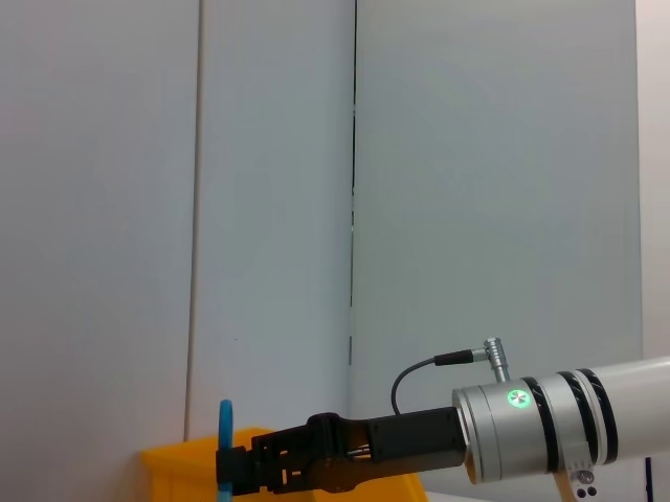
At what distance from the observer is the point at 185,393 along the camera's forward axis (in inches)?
23.85

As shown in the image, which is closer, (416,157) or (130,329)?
(130,329)

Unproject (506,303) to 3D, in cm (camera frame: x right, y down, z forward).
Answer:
(24.3, 6.8, 87.4)

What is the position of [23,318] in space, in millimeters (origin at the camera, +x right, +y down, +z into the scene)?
(-217, 46, 458)

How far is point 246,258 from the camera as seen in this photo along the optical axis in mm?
701

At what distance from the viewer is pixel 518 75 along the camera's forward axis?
2.900 ft

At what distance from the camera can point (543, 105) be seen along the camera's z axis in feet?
2.844

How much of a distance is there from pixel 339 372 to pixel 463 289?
0.711ft

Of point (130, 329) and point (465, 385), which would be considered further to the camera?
point (465, 385)

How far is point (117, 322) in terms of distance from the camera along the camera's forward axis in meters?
0.531

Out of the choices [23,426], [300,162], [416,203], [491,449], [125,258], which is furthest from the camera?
[416,203]

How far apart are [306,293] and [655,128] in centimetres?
160.5

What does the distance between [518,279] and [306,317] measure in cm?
29.3

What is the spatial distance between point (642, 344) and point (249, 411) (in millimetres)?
487

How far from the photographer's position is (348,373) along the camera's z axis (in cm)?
96.7

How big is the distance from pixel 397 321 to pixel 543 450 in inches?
22.63

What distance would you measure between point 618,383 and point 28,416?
396 millimetres

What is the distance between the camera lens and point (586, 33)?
2.786 feet

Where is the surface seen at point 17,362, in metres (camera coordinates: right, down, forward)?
(-0.219, 0.077, 0.455)

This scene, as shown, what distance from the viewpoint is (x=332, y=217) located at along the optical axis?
911 mm

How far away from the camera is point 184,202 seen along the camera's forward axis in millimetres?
606

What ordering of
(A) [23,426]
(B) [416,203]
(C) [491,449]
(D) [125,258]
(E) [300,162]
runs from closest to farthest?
(C) [491,449] < (A) [23,426] < (D) [125,258] < (E) [300,162] < (B) [416,203]

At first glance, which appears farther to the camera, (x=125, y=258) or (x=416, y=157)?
(x=416, y=157)
